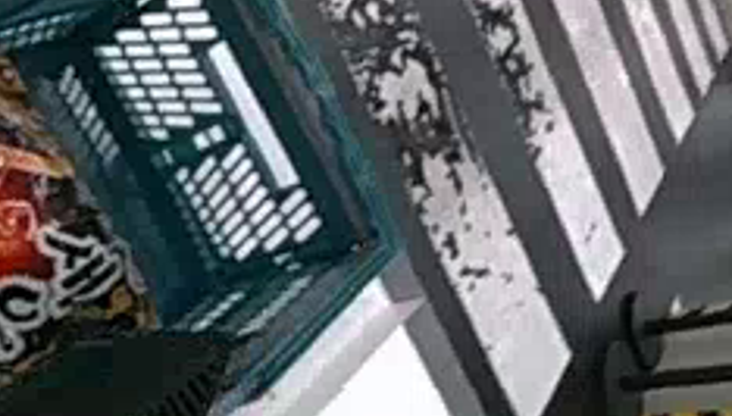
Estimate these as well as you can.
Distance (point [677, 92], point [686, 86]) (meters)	0.26
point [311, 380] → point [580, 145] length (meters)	2.40
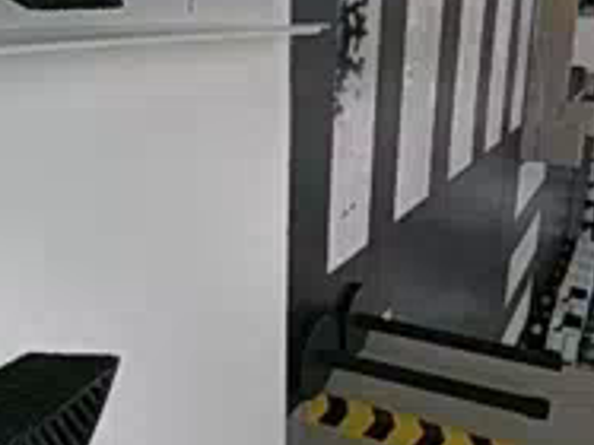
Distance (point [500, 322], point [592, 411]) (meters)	4.33
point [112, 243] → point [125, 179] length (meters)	0.04
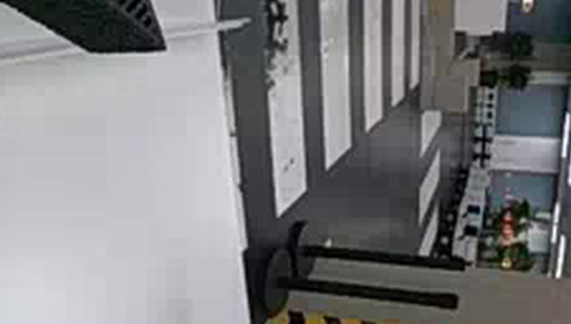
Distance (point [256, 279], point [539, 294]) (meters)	1.47
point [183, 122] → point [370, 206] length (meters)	3.99
